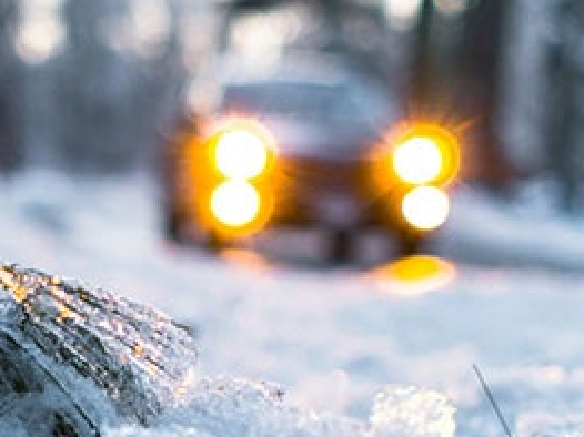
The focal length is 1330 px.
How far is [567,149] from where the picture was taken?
56.4 ft

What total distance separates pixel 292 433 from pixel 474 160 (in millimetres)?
15009

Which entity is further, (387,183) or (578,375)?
(387,183)

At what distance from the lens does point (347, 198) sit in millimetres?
8422

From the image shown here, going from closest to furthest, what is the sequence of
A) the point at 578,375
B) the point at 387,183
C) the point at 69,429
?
the point at 69,429 < the point at 578,375 < the point at 387,183

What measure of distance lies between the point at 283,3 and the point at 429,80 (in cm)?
266

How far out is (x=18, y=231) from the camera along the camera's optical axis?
9193 millimetres

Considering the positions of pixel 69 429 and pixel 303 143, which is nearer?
pixel 69 429

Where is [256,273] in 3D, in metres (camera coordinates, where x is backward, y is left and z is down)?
(-7.00, 0.19, 0.29)

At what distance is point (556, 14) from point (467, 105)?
4067 millimetres

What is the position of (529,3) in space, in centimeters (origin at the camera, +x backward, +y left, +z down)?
(-2573, -436, -399)

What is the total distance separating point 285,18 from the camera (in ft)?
65.6

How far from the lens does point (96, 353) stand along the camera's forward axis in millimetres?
1687

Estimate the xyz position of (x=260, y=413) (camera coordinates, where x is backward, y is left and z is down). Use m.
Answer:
(-1.58, 0.04, 0.23)

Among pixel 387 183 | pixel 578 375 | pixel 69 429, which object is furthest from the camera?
pixel 387 183

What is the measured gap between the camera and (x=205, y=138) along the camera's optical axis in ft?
28.2

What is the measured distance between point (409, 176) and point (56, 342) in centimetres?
697

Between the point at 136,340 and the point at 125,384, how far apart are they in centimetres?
11

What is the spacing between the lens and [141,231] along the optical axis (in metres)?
12.2

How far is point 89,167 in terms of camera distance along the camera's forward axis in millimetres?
59183

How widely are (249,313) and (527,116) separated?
30.1 m

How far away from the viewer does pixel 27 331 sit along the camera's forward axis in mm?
1692
